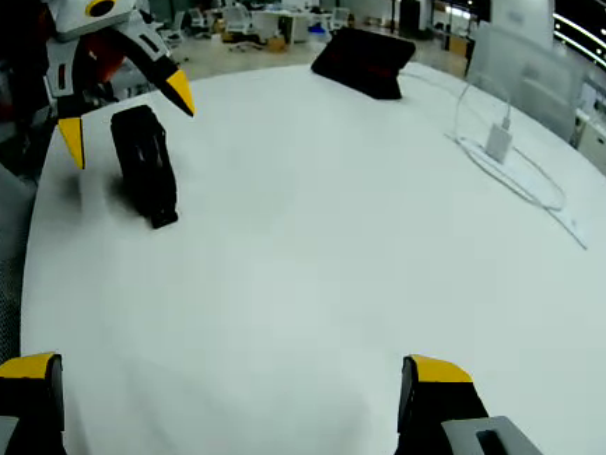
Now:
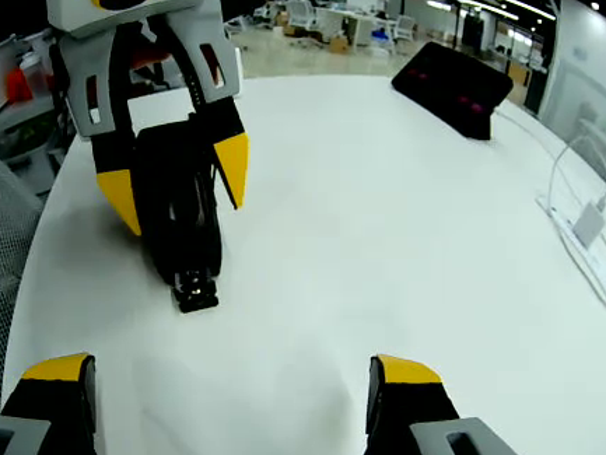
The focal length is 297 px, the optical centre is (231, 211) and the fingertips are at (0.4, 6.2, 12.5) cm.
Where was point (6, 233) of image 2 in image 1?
[5, 236]
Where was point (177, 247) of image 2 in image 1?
[146, 185]
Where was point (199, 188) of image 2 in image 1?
[157, 143]
